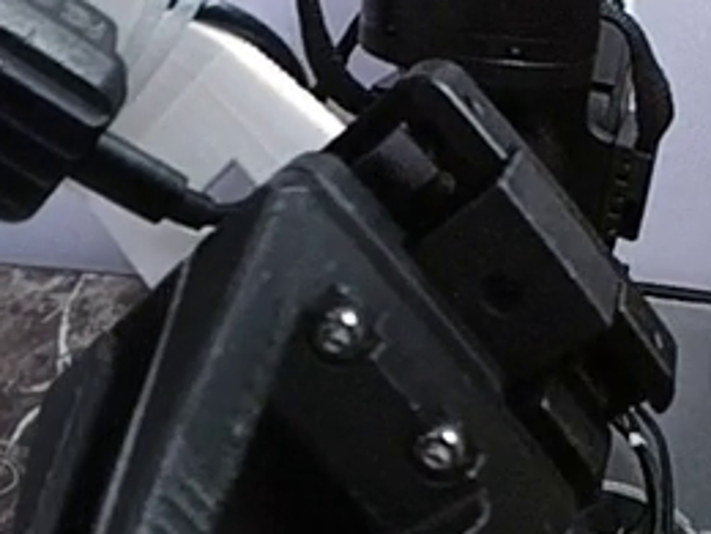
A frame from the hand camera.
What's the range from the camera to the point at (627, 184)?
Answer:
0.257 m from the camera.
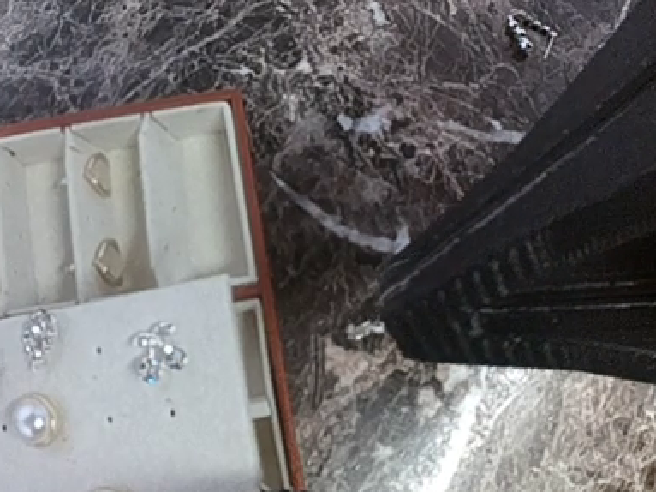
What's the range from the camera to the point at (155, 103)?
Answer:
0.162 m from the camera.
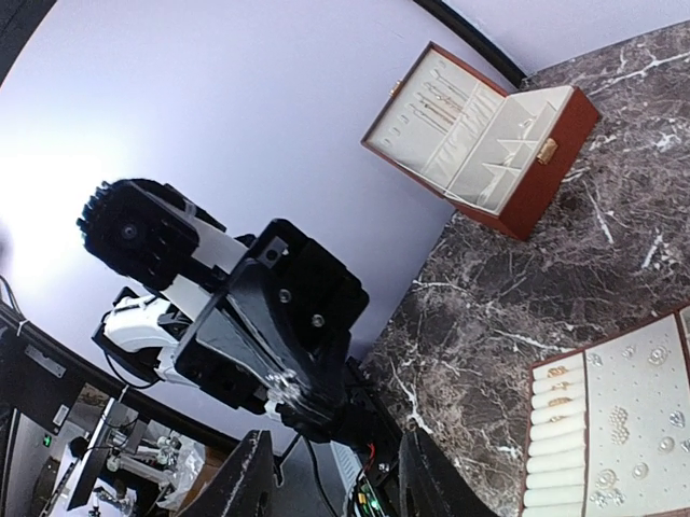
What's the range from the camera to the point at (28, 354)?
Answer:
0.596 m from the camera.
